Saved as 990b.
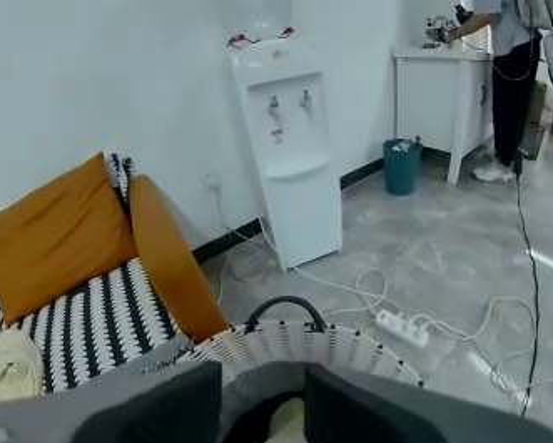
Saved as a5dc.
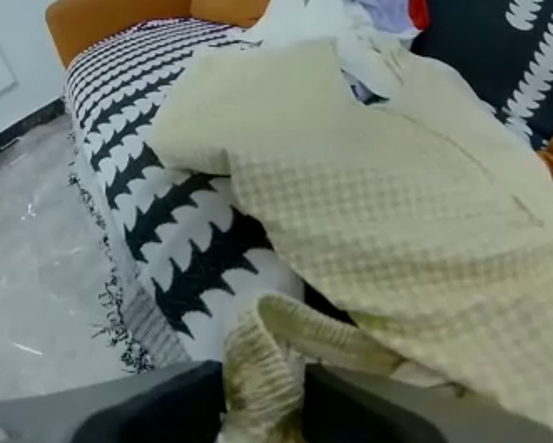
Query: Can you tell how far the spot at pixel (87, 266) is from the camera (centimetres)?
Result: Approx. 54.0 cm
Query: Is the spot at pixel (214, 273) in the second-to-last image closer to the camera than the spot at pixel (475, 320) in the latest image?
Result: No
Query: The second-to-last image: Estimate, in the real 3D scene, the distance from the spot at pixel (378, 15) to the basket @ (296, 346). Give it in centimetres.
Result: Approx. 169.6 cm
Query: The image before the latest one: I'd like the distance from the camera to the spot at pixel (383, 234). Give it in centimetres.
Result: Approx. 115.4 cm
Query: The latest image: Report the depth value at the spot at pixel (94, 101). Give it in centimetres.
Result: Approx. 30.2 cm
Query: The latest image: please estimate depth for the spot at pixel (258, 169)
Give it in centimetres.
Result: Approx. 12.9 cm
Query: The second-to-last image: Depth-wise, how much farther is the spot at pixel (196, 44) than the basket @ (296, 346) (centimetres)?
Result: Approx. 39.4 cm
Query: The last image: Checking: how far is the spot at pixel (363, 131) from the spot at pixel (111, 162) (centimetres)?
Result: Approx. 22.9 cm
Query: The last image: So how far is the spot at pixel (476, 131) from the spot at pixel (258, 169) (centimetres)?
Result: Approx. 20.8 cm
